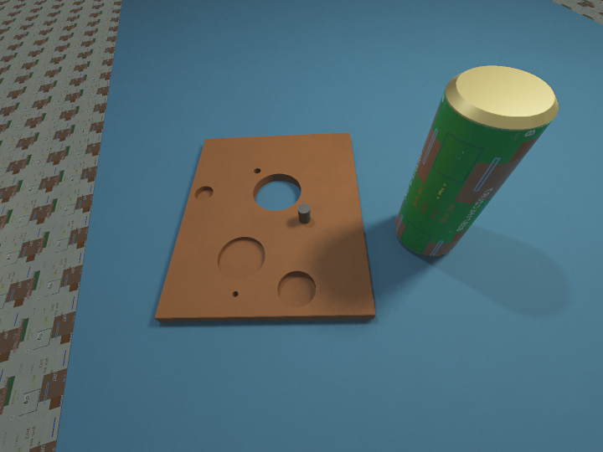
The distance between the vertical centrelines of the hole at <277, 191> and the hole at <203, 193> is 7.2 cm.
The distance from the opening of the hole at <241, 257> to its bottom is 0.5 cm.
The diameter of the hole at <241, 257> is 4.0 cm.
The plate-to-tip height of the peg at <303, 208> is 1.6 cm.
